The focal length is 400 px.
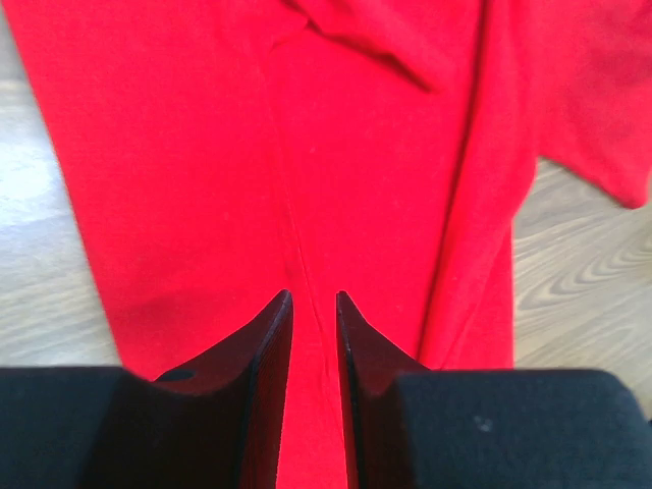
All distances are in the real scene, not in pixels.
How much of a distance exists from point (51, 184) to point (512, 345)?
30.3cm

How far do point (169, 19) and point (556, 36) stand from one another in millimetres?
260

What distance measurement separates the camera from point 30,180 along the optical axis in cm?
17.0

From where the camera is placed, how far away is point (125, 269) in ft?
0.61

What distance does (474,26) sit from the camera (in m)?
0.25

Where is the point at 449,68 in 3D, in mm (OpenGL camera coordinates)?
(74, 110, -241)

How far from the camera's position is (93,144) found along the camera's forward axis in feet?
0.57

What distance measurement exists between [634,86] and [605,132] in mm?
49

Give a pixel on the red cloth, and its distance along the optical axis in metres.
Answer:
(357, 153), 0.229 metres

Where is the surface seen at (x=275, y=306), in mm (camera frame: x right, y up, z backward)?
(-17, -18, -126)

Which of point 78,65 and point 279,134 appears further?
point 279,134

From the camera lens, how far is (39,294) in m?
0.18

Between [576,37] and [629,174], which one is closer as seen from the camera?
[576,37]

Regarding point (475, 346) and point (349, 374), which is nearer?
point (349, 374)

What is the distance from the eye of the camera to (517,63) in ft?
0.87

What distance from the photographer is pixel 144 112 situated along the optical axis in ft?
0.59

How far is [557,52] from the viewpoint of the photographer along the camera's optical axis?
283mm

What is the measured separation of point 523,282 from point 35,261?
0.31 metres
